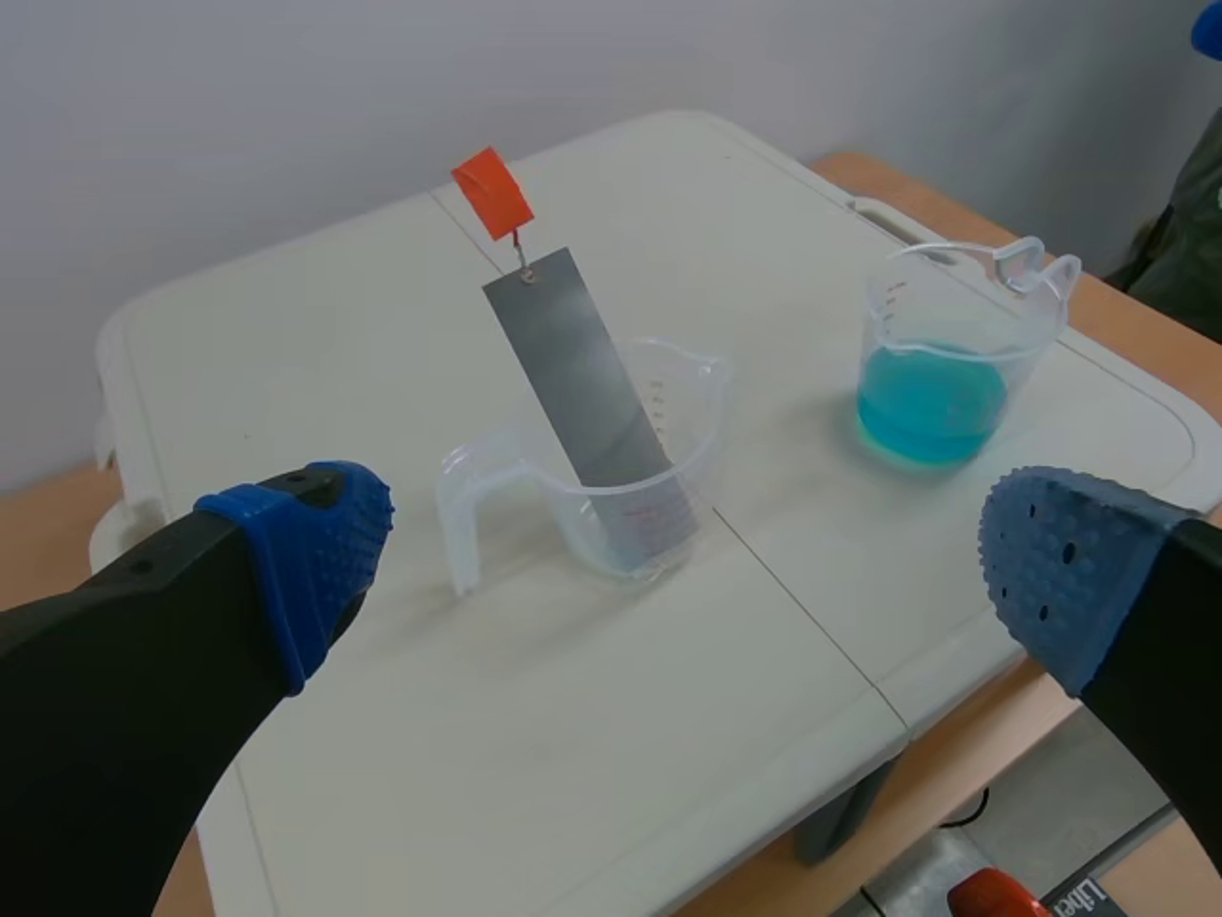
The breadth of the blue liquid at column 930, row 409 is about 3 inches.
